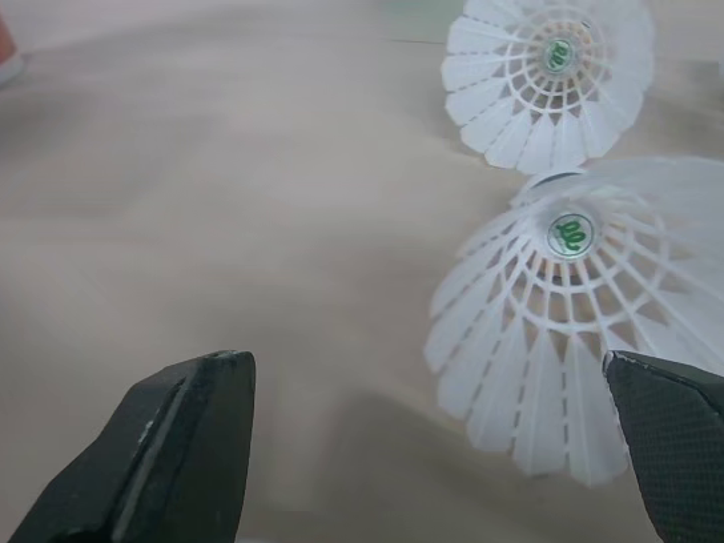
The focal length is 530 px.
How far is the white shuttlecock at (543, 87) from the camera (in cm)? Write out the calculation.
Actual size ≈ 6.6 cm
Edges: (445, 87), (647, 87)
Size in pixels = 647 - 445 = 202 px
Distance = focal length · actual size / size in pixels = 530 · 6.6 / 202 = 17.3 cm
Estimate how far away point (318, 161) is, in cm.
18.2
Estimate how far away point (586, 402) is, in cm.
10.2
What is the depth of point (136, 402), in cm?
7.1
